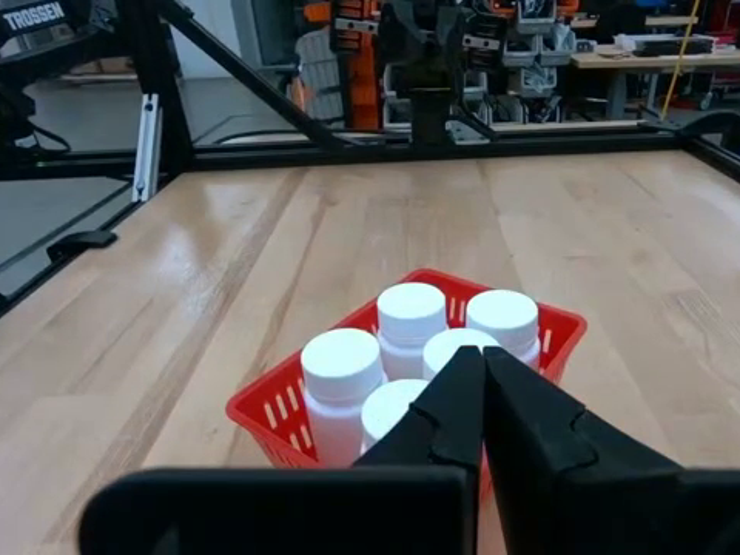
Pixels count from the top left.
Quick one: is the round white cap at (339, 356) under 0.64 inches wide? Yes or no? No
